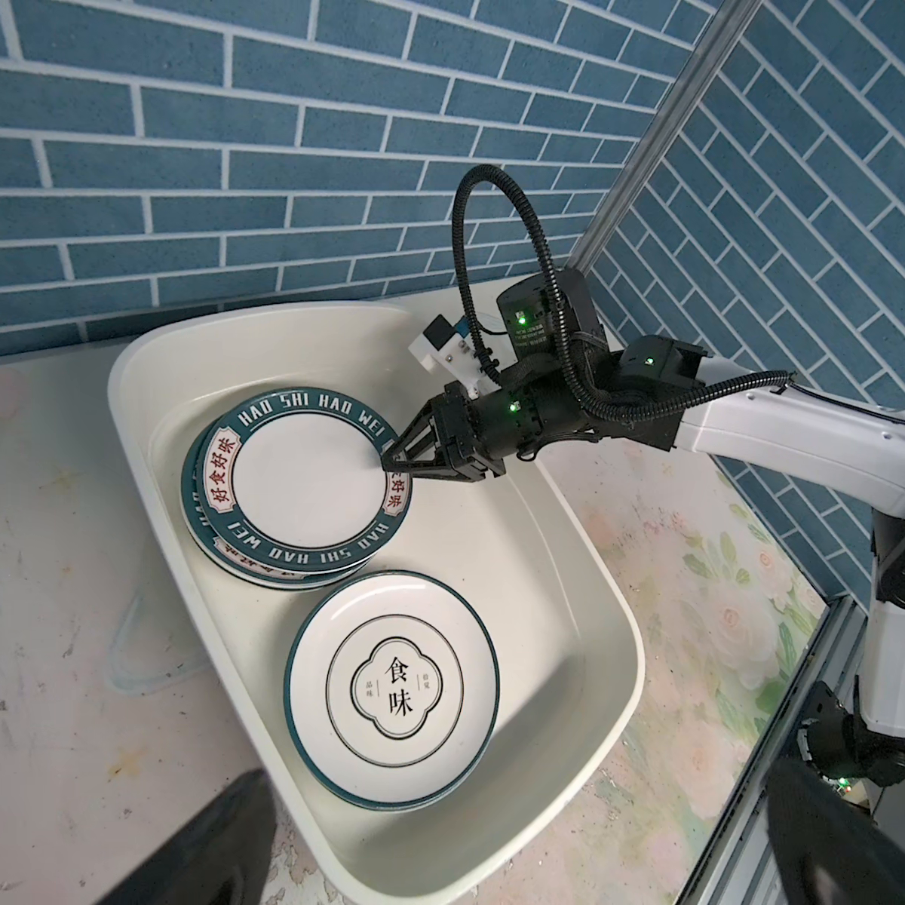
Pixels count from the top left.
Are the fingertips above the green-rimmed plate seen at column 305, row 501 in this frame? No.
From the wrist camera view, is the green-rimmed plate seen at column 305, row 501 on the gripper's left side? yes
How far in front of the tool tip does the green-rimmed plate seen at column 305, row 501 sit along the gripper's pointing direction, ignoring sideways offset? 14.2 in ahead.
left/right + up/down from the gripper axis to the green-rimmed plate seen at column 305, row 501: Shift 7.7 in left and 5.1 in down.
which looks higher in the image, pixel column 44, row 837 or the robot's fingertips The robot's fingertips are higher in the image.
